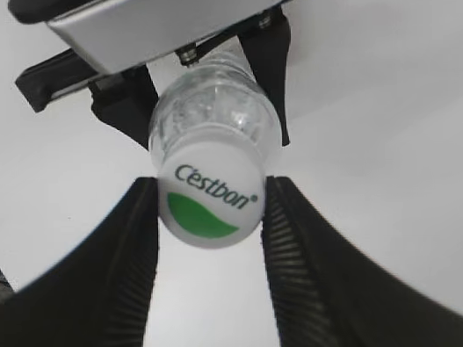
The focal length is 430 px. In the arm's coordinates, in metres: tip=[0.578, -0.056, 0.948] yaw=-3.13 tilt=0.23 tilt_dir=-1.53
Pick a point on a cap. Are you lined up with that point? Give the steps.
Cap: at (208, 206)
Spot straight below the gripper: (213, 210)
Offset right in the picture ~ -0.001 m
Offset up in the picture ~ 0.002 m
Picture right, in the arm's axes = (cos(yaw), sin(yaw)) = (cos(-3.13), sin(-3.13)) = (-1.000, -0.012)
Picture up, in the arm's axes = (-sin(yaw), cos(yaw)) = (0.012, -1.000)
Move = offset right * picture right + offset up * picture up = -0.001 * (-1.000, -0.012) + 0.002 * (0.012, -1.000) = (0.001, -0.002) m
Goal = tip + move = (0.578, -0.056) + (0.001, -0.002) = (0.579, -0.058) m
Length of the move = sqrt(0.001**2 + (-0.002)**2) = 0.002 m
Lined up (within 0.02 m)? 0.002 < 0.02, so yes
